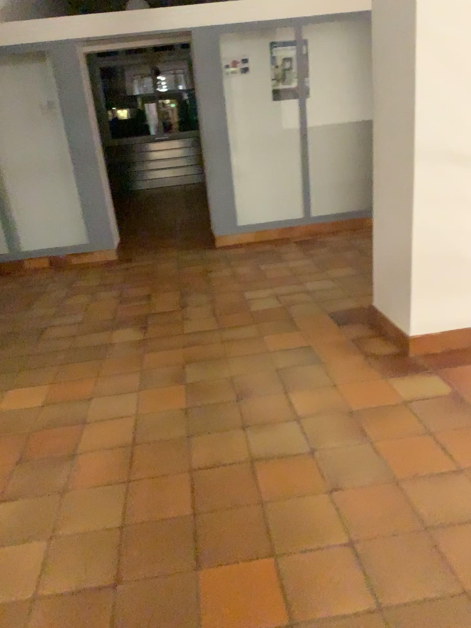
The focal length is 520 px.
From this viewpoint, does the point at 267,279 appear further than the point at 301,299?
Yes

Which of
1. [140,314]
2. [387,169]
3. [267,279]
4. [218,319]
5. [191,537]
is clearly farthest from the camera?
[267,279]

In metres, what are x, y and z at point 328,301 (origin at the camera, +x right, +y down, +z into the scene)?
(0.68, -0.04, 3.75)

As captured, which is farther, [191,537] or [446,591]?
[191,537]

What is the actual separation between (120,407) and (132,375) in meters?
0.34

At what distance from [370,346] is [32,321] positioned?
2.56m

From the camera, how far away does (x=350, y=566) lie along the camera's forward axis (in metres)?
1.59

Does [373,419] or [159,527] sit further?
[373,419]

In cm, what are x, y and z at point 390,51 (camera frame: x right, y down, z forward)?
(74, -122, 248)

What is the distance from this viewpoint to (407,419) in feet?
7.52

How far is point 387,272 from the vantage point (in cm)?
306

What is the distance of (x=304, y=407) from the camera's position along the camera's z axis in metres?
2.48

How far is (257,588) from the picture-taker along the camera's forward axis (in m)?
1.56

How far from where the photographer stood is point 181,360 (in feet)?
10.1

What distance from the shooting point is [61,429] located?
251 cm

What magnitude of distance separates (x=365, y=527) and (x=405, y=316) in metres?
1.42

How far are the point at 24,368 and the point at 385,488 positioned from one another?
229cm

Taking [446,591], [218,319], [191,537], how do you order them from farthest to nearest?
1. [218,319]
2. [191,537]
3. [446,591]

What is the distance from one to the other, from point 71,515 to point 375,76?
2.44 meters

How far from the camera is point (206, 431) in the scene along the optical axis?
7.77ft

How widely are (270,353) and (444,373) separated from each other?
962 mm

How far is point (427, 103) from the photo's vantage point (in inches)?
98.0

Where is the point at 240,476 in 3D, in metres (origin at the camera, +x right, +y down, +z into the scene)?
(0.02, 0.67, 2.05)
